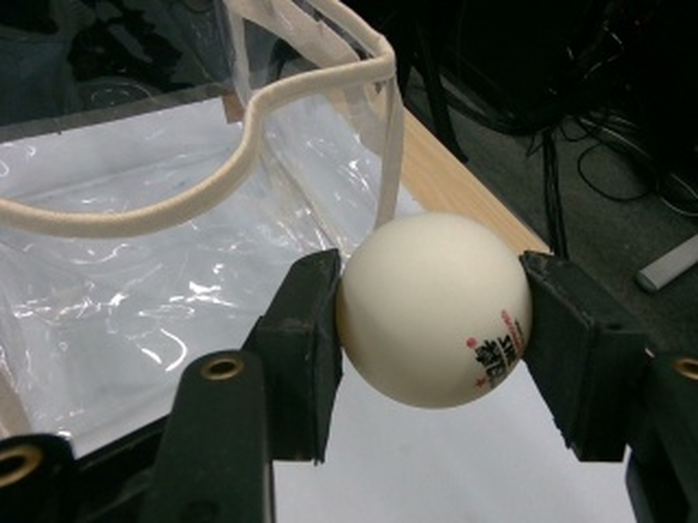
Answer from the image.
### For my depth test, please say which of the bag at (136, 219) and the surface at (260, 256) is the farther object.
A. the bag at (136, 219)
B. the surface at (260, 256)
B.

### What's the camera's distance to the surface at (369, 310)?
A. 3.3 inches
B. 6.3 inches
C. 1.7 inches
A.

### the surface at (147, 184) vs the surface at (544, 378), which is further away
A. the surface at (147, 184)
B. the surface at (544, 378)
A.

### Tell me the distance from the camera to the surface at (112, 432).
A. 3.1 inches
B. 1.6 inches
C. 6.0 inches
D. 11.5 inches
D.

